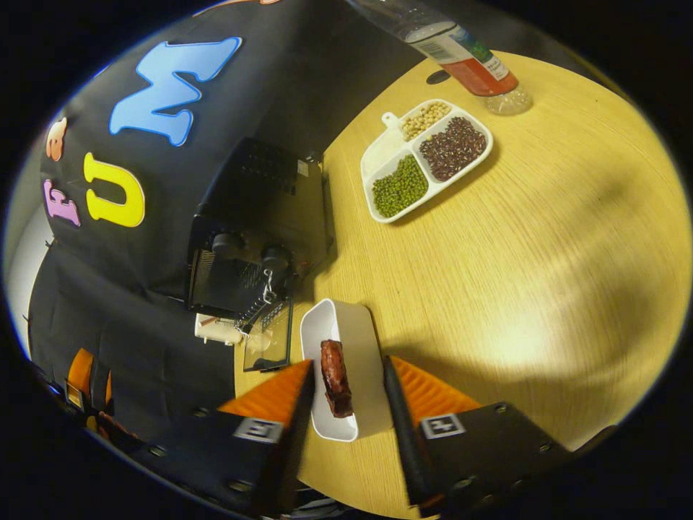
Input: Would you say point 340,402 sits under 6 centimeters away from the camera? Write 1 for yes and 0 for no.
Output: 0
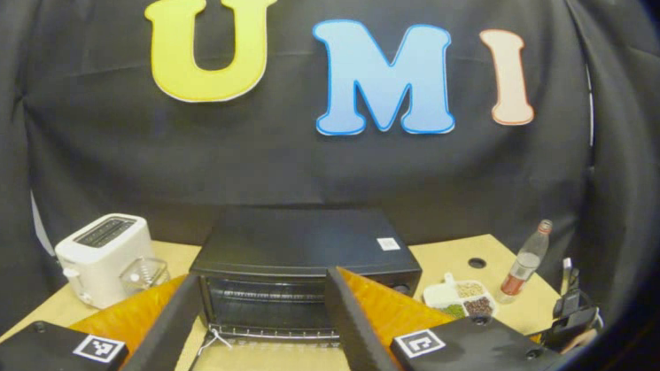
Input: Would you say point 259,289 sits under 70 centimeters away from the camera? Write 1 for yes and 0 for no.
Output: 1
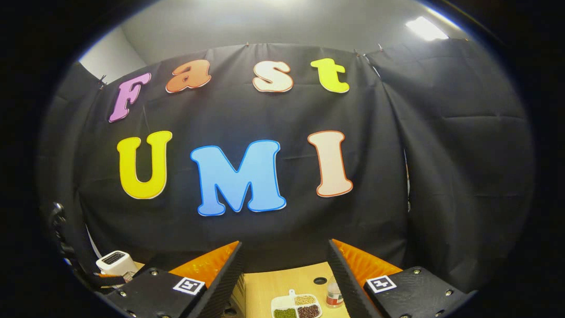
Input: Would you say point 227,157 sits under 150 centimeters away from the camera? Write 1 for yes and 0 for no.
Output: 1
